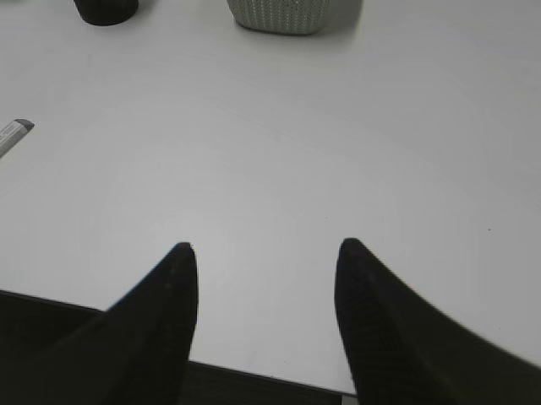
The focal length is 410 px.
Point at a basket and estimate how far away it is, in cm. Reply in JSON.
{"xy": [290, 17], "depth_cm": 48.8}
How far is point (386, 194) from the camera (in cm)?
39.4
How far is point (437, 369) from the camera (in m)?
0.063
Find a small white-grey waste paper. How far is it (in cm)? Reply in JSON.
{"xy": [18, 128], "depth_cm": 43.1}
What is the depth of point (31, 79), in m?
0.481
